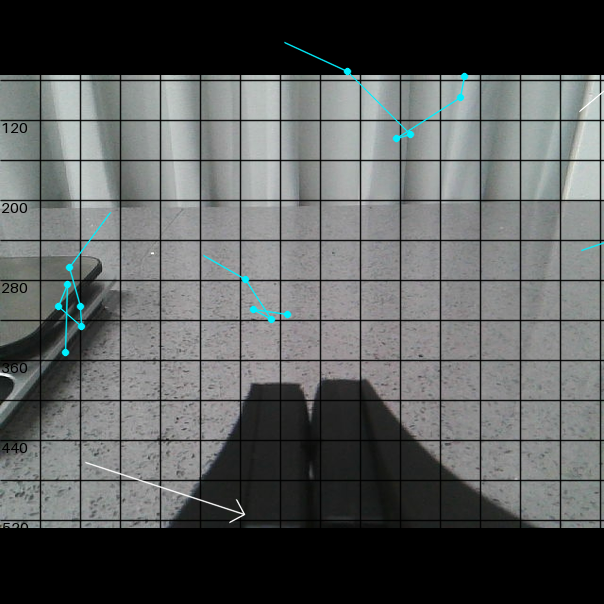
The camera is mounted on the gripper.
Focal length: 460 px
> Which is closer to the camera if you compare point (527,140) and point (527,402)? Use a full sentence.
Of point (527,140) and point (527,402), the lower depth value goes to point (527,402).
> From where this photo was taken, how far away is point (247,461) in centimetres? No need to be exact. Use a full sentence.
Point (247,461) appears at a camera distance of 8 centimeters.
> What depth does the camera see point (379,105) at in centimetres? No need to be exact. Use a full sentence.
The estimated depth of point (379,105) from the camera is 65 centimeters.
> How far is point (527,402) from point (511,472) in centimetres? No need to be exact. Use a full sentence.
Point (527,402) and point (511,472) sit about 6 centimeters from each other.
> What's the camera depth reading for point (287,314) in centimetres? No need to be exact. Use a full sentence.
The z-distance from the camera to point (287,314) is 37 centimeters.
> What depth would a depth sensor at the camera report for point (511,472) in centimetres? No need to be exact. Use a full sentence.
The distance from the camera to point (511,472) is 22 centimeters.
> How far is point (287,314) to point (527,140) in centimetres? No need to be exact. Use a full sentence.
The 3D distance between point (287,314) and point (527,140) comes to 52 centimeters.
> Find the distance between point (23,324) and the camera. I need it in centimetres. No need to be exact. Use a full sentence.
The image puts point (23,324) at a depth of 28 centimeters.
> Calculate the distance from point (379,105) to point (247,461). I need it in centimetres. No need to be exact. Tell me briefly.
Straight-line distance, point (379,105) to point (247,461): 65 centimeters.
